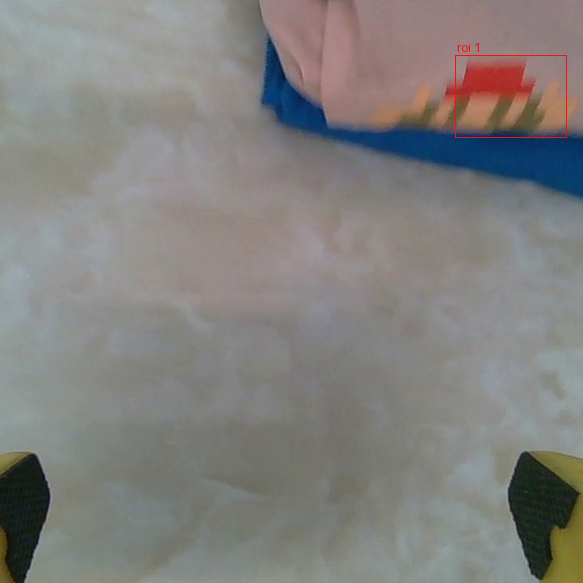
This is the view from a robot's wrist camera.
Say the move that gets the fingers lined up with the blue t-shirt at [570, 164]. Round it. Right by 15 centimetres; up by 3 centimetres
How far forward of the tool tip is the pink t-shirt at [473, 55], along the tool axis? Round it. Approx. 14 centimetres
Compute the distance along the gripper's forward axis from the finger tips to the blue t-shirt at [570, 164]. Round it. Approx. 17 centimetres
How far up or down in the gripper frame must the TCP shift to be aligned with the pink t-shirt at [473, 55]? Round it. Up by 8 centimetres
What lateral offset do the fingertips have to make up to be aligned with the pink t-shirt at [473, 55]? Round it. Right by 8 centimetres
